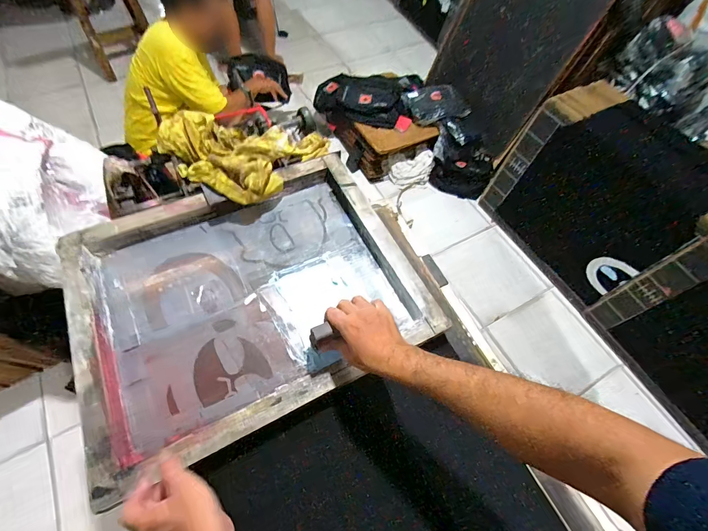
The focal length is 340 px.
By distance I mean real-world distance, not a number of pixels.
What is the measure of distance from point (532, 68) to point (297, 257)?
1319 millimetres

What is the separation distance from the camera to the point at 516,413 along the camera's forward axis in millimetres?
339

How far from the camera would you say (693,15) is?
4.260ft

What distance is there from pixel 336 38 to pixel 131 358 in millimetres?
2552

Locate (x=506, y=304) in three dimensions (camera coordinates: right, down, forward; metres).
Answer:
(0.676, 0.172, 1.507)

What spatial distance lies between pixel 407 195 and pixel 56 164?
4.461ft

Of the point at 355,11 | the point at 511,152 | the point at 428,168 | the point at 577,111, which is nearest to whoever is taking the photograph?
the point at 577,111

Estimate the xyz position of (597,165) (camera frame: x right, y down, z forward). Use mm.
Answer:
(999, -411, 1391)

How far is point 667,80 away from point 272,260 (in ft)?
5.275

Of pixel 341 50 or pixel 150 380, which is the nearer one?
pixel 150 380

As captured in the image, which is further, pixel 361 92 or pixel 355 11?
pixel 355 11

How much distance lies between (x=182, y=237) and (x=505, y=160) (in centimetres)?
141.7

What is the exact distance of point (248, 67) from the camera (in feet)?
5.125

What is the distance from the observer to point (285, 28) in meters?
2.380

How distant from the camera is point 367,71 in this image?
8.225ft

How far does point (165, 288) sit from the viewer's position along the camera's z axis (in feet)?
2.095

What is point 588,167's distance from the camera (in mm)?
1392

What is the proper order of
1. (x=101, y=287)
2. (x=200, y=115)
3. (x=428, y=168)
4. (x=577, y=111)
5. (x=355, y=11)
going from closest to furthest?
1. (x=101, y=287)
2. (x=200, y=115)
3. (x=577, y=111)
4. (x=428, y=168)
5. (x=355, y=11)

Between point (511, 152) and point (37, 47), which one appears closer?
point (511, 152)

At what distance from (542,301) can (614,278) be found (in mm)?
267

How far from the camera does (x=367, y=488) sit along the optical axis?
543mm

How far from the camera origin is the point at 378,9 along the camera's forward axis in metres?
2.205

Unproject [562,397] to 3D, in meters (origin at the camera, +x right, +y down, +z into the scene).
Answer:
(0.200, 0.127, 0.326)
